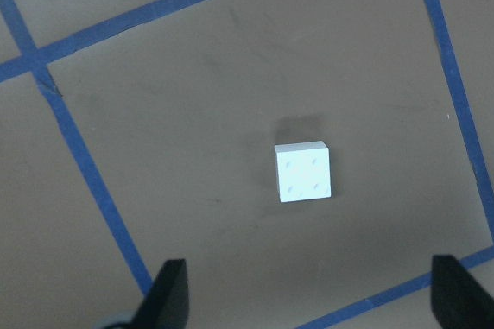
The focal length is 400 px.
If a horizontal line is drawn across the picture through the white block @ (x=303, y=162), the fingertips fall below it.
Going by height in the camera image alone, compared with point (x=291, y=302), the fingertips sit higher.
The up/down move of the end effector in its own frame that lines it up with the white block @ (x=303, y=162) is 24mm up.
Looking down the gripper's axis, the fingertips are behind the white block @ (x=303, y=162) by 85mm.
